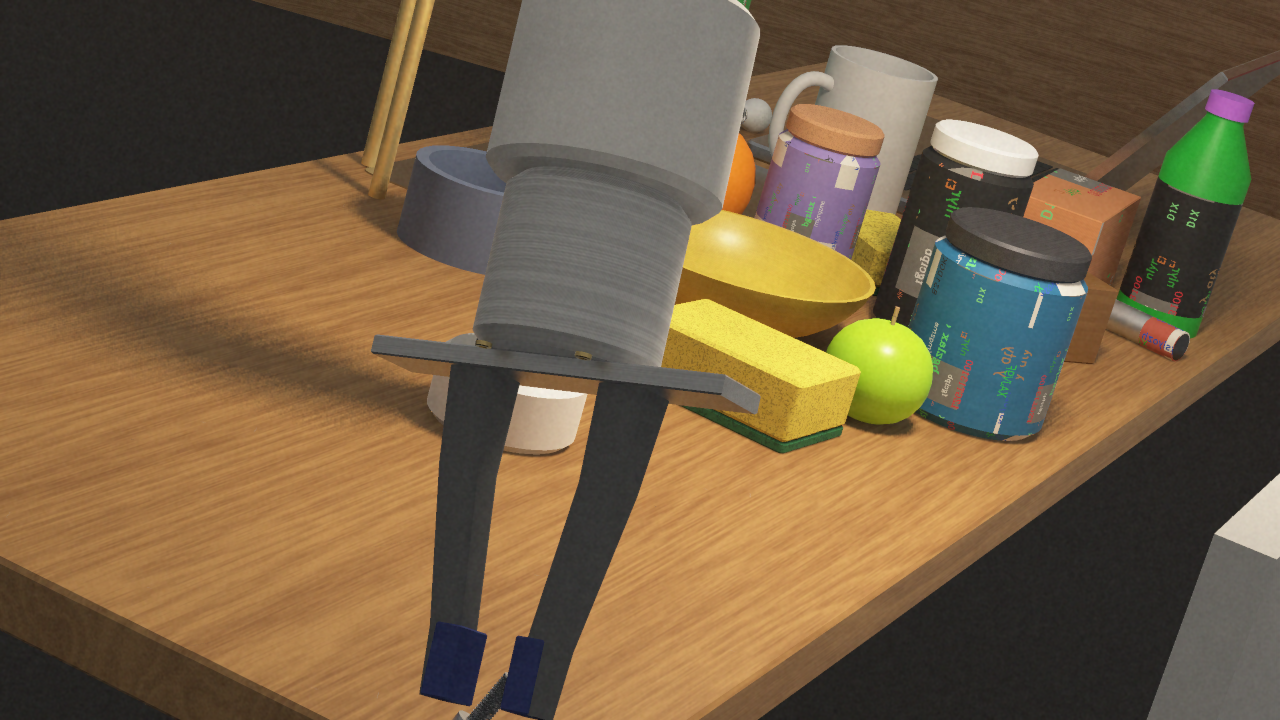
- the jar at (998, 321) z-depth (feet): 5
- the battery at (1148, 331) depth (from camera) (feet): 6
- est. distance the battery at (1148, 331) to the jar at (998, 321) (feet): 1
